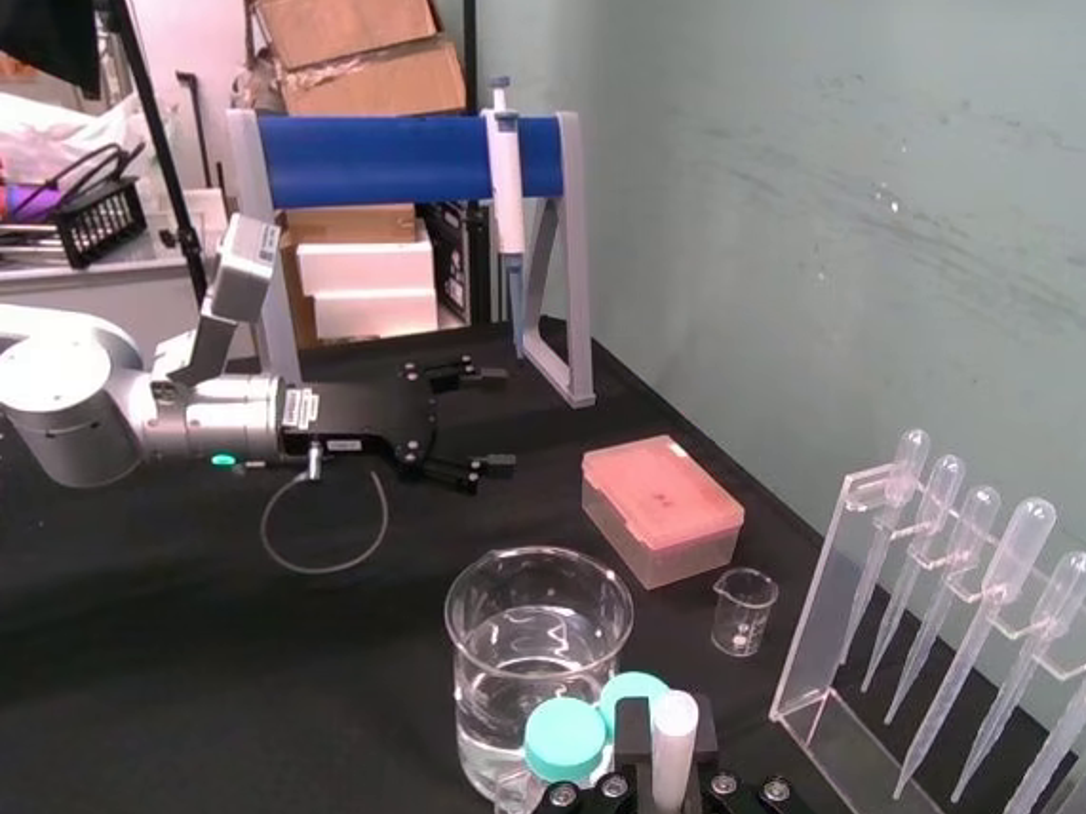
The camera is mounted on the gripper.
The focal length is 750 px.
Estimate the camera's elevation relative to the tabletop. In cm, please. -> 39.7 centimetres
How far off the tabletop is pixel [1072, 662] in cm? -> 17.9 centimetres
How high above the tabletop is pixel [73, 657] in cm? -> 0.0 centimetres
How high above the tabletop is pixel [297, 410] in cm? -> 13.6 centimetres
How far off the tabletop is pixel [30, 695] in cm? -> 0.0 centimetres
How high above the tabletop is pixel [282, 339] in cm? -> 10.8 centimetres
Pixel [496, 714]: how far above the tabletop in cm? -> 8.5 centimetres
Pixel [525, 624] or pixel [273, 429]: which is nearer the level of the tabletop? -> pixel [525, 624]
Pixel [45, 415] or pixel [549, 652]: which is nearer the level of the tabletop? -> pixel [549, 652]
